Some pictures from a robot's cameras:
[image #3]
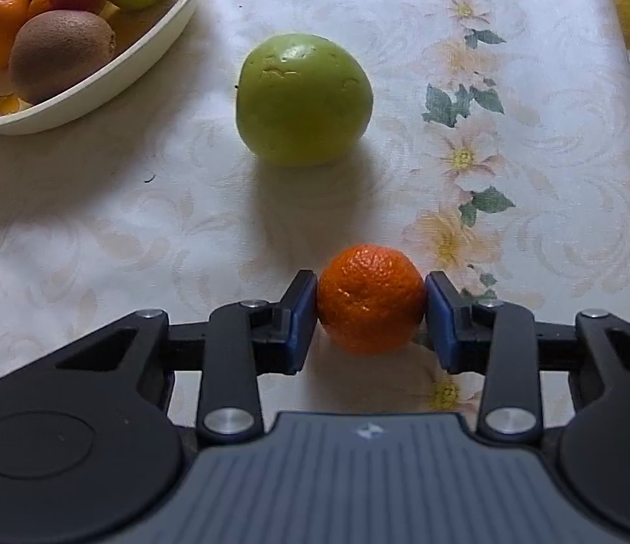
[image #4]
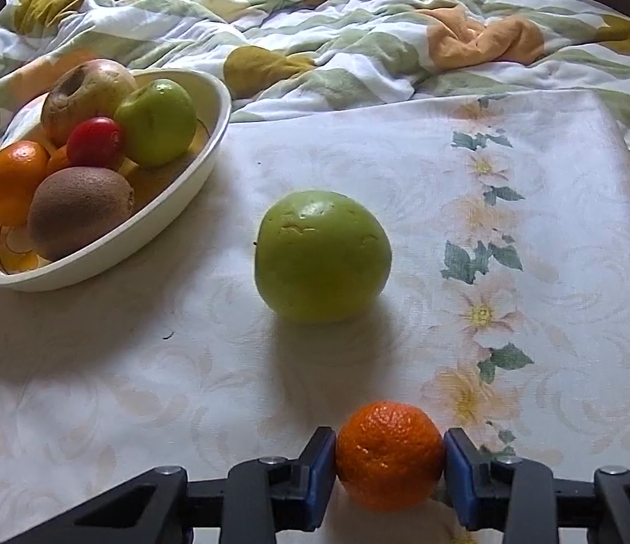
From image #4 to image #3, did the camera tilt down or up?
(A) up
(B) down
(B) down

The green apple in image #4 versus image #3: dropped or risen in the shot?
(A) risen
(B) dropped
(B) dropped

